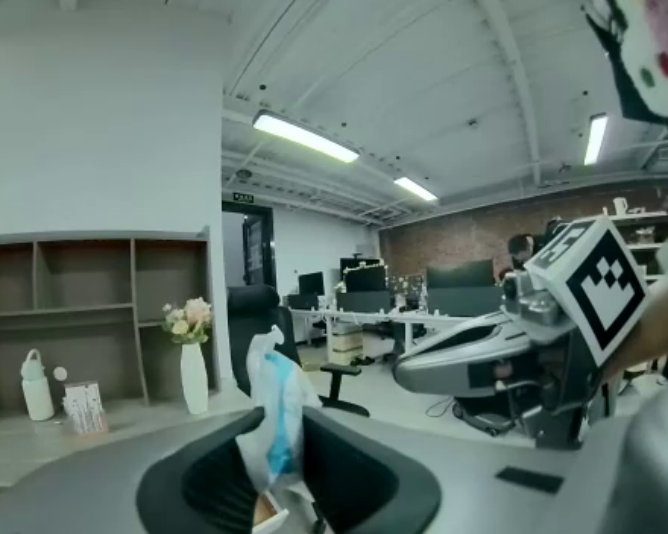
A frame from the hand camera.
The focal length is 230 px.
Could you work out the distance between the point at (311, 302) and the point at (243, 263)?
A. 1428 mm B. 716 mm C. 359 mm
A. 1428 mm
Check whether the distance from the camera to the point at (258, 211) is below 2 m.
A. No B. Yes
A. No
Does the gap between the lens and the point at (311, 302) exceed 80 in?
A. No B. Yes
B. Yes
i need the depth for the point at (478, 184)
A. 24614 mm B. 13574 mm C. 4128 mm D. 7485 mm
C. 4128 mm
